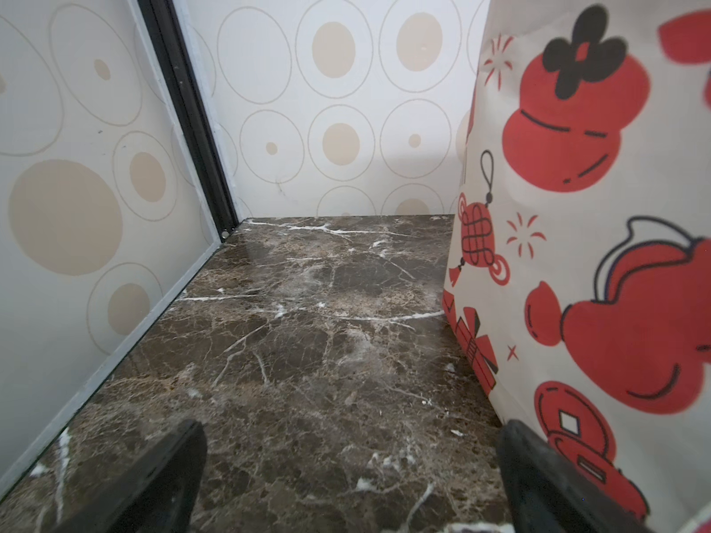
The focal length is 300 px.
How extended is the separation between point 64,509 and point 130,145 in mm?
339

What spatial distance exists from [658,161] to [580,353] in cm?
6.9

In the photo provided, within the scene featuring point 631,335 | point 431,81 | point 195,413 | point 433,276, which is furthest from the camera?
point 431,81

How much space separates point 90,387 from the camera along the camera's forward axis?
0.989ft

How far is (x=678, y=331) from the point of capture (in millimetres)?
90

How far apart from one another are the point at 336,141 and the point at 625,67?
40.1cm

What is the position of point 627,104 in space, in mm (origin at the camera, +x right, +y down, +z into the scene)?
(85, -47, 94)

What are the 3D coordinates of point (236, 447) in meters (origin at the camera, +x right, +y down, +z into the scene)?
(-0.082, 0.116, 0.203)

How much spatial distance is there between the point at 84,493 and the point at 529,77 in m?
0.328

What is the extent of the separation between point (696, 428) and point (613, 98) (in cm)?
9.8

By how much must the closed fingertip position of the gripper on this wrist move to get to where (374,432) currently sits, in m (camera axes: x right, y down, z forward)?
(0.015, 0.056, 0.111)

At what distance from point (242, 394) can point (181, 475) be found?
16.5cm

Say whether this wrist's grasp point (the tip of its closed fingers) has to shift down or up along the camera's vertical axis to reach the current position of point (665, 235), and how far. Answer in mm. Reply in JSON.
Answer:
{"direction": "up", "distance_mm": 60}

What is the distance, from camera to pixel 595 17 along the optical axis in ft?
0.327

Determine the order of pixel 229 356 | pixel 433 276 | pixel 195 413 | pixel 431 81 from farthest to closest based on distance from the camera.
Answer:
1. pixel 431 81
2. pixel 433 276
3. pixel 229 356
4. pixel 195 413

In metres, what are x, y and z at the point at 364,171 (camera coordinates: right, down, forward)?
(0.013, -0.142, 0.478)

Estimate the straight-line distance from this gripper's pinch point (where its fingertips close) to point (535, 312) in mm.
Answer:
101

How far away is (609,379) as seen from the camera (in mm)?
111

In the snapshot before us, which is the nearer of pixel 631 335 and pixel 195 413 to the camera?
pixel 631 335

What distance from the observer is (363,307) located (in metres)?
0.305

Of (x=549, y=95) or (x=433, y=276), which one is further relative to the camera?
(x=433, y=276)

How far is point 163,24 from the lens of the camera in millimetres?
378

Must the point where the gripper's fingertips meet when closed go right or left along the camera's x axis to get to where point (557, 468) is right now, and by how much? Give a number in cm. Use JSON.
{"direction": "right", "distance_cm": 5.1}

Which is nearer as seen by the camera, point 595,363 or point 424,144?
point 595,363

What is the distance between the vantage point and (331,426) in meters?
0.211

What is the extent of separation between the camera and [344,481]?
18.3cm

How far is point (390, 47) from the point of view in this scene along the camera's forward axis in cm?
39.1
